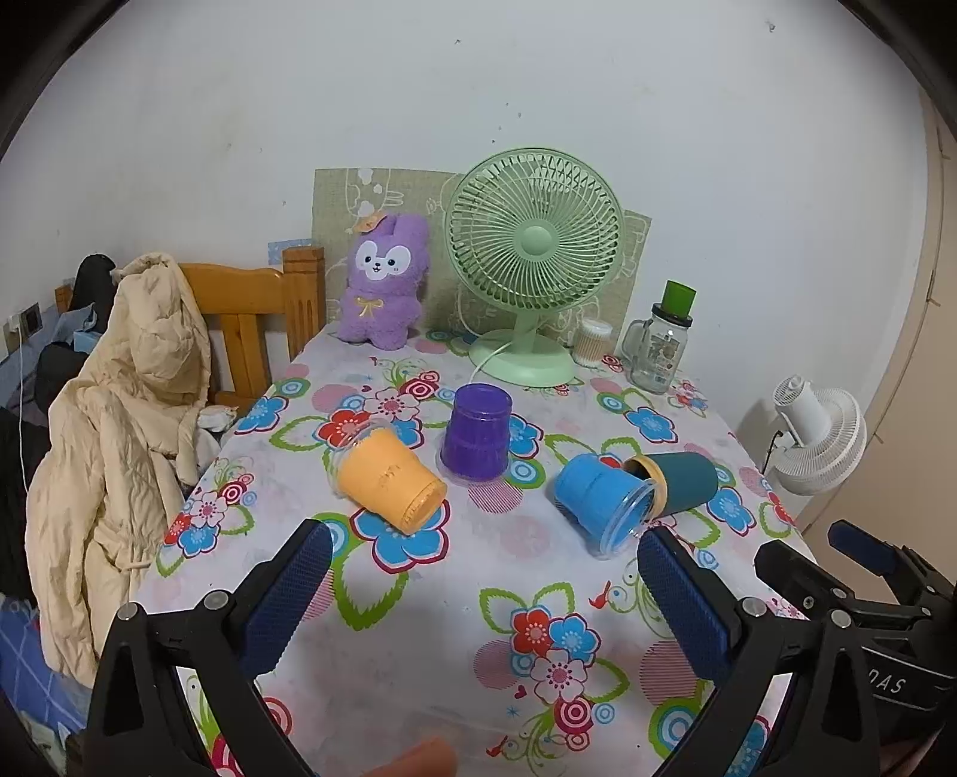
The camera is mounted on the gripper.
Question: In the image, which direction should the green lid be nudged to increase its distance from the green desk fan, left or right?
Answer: right

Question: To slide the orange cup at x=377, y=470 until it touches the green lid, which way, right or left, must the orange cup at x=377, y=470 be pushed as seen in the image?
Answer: right

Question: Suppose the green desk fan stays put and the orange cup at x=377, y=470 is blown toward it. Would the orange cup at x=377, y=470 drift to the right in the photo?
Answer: yes

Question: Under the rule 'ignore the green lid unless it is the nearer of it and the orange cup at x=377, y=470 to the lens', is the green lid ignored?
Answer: yes

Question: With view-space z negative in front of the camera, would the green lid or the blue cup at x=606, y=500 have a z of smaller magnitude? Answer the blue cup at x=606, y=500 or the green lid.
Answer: the blue cup

